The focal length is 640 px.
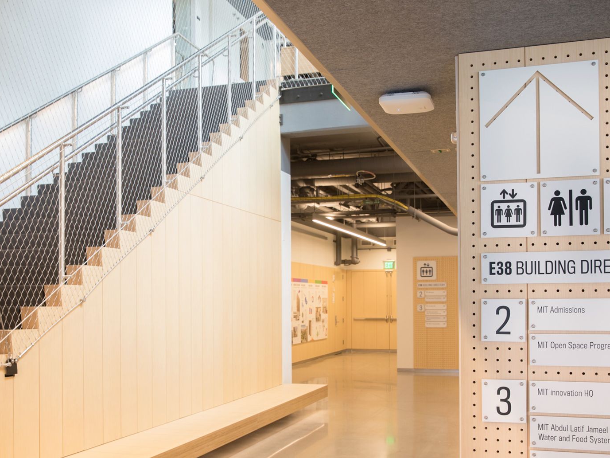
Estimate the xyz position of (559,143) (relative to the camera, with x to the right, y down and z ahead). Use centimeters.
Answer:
(106, -36, 275)

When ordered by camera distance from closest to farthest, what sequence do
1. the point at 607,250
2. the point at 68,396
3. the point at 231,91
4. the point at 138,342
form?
the point at 607,250 → the point at 68,396 → the point at 138,342 → the point at 231,91

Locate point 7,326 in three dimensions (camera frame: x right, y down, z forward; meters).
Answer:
(-2.07, 0.68, 4.38)

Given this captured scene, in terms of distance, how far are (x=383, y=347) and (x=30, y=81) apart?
45.8ft

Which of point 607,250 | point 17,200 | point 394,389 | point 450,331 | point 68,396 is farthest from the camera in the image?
point 450,331

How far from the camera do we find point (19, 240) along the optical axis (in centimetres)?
536

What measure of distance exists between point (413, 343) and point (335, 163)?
4153 millimetres

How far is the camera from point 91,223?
5.45 metres

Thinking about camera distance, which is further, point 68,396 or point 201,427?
point 201,427

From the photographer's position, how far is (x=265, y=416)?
21.9 feet

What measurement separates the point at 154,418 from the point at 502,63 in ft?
13.7

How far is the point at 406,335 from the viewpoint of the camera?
1269cm

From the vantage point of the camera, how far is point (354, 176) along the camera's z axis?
448 inches

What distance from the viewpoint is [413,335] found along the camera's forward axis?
1267cm

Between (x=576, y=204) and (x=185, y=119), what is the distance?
5466mm

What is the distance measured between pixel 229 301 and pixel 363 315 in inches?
469

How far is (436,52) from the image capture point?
9.69 feet

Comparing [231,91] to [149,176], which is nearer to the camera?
[149,176]

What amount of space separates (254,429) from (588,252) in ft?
14.6

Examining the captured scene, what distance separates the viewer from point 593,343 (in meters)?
2.66

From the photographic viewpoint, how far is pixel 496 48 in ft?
9.43

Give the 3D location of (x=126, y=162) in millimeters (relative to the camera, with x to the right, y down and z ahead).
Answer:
(-1843, -689, 6537)
